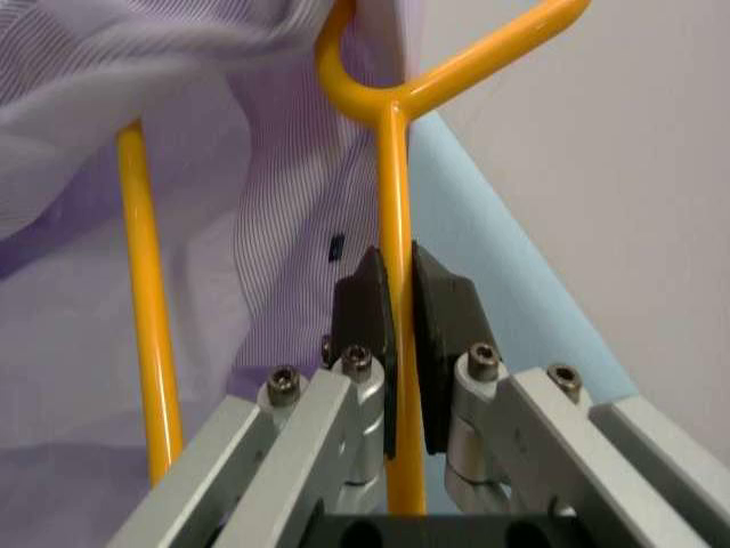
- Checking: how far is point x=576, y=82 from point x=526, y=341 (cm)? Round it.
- Just about 33 cm.
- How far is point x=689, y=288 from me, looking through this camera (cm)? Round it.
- 53 cm from the camera.
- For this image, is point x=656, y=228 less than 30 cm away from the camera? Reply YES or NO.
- NO
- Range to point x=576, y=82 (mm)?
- The depth is 585 mm.
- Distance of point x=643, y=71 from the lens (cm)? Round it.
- Close to 54 cm.
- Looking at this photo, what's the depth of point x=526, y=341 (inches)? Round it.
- About 20 in.
